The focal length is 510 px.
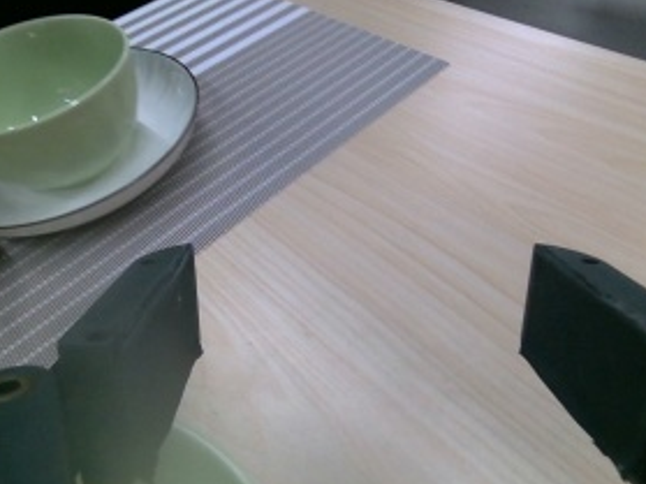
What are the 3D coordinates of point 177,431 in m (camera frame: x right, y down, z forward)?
(-0.039, 0.051, 0.134)

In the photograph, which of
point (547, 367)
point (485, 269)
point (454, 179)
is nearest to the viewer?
point (547, 367)

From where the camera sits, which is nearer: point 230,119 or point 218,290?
point 218,290

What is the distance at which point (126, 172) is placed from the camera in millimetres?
326

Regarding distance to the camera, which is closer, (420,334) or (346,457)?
(346,457)

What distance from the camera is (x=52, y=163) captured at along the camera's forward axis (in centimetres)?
27.6

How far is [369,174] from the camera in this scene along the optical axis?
1.010ft

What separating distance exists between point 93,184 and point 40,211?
0.037m

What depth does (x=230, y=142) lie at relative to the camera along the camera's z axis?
34.1cm

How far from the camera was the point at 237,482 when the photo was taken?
0.123m

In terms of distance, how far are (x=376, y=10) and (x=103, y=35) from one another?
236mm

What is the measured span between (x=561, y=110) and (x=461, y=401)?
0.216 metres

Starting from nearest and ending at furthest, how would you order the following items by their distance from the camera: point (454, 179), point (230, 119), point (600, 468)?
point (600, 468) → point (454, 179) → point (230, 119)

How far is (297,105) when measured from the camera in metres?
0.361

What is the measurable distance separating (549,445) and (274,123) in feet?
0.834

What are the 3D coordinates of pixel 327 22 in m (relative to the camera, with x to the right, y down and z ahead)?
(0.004, -0.191, 0.436)

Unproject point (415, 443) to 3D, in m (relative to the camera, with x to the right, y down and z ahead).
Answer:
(0.038, 0.082, 0.204)

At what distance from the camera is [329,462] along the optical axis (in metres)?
0.202

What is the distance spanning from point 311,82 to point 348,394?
245mm

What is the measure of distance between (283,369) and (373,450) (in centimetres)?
5.4

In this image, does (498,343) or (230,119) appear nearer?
(498,343)

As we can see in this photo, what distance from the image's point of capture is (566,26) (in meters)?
1.591

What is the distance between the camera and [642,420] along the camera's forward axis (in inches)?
2.76
